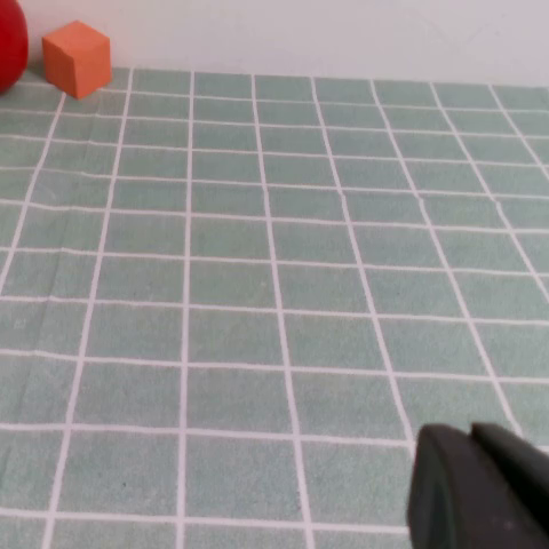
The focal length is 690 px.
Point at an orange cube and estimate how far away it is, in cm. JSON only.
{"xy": [76, 52], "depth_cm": 48.4}
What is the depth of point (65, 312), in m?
0.331
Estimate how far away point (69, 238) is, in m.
0.376
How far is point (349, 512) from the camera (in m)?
0.260
